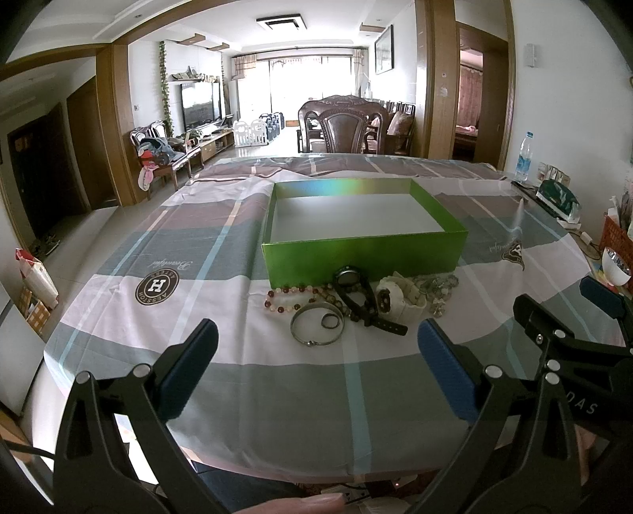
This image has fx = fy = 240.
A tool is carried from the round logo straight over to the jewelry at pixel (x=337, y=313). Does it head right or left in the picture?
right

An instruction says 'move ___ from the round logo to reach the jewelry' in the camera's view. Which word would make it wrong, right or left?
left

